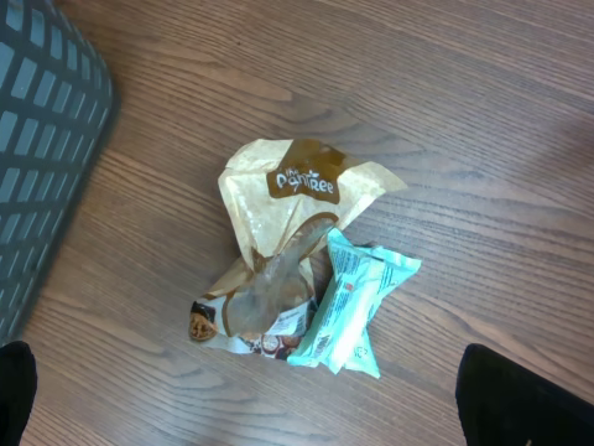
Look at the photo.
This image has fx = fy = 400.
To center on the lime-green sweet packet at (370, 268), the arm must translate right.
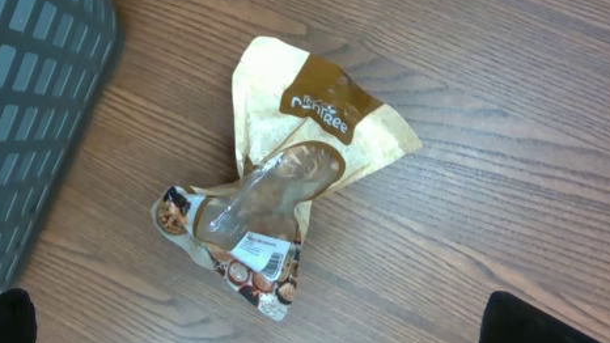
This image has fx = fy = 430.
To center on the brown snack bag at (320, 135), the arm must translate right.
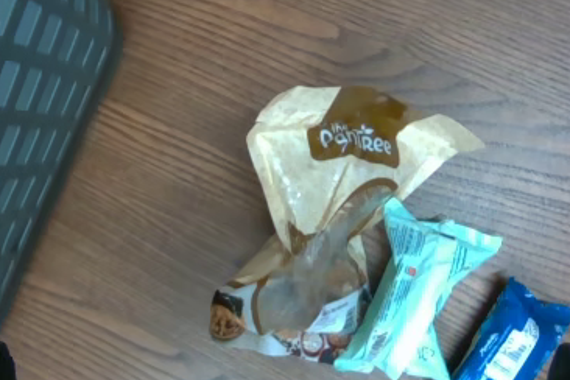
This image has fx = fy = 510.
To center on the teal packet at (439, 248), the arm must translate right.
